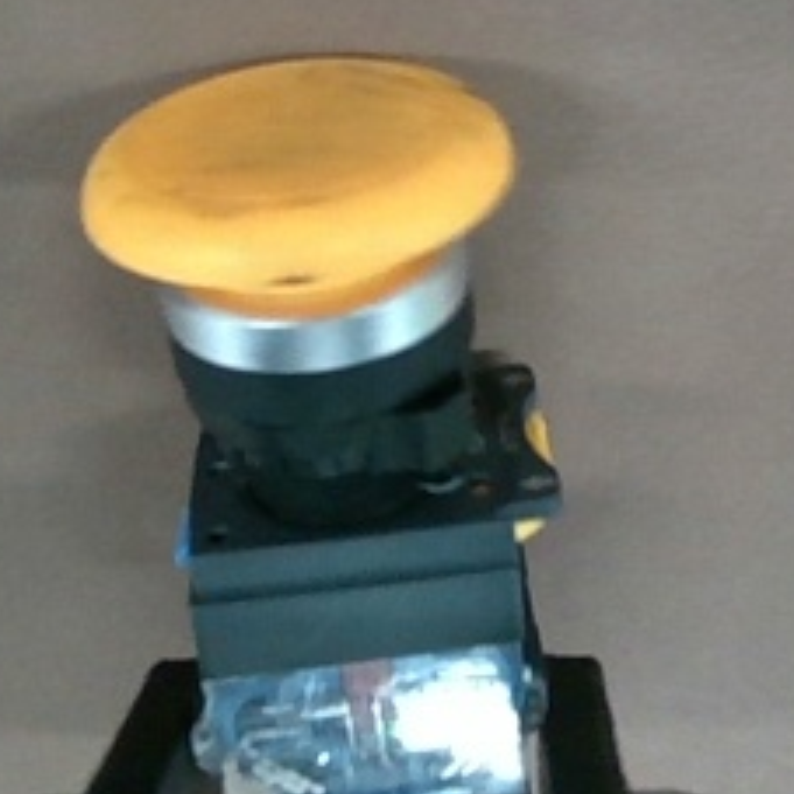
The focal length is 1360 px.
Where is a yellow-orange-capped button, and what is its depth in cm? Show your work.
Position in the image: (278, 190)
Opposite edges: (85, 185), (508, 185)
Size in the image = 508 - 85 = 423 px
Physical size ≈ 3.7 cm
Depth = focal length * physical size / size in the image = 1360 * 3.7 / 423 = 11.9 cm
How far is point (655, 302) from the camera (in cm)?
15.6
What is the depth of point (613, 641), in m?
0.176
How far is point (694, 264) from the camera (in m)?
0.154
